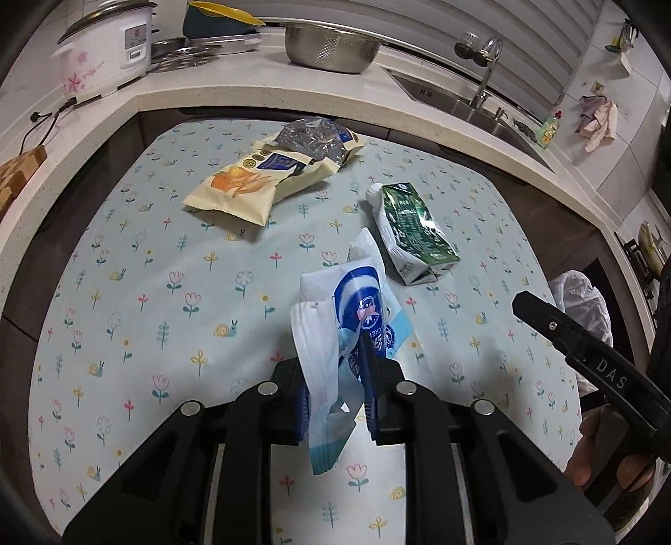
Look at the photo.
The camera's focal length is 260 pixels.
The actual distance between the spot at pixel (263, 111) and the spot at pixel (384, 144) is close to 227 millimeters.
The estimated depth of the spot at pixel (263, 111) from the camera is 382 millimeters.
The image puts the spot at pixel (384, 144) at a depth of 424 millimeters.
Between the spot at pixel (396, 249) and the spot at pixel (240, 117), the one closer to the camera is the spot at pixel (396, 249).
Measured from the camera, the spot at pixel (318, 89) is 366 millimeters away.
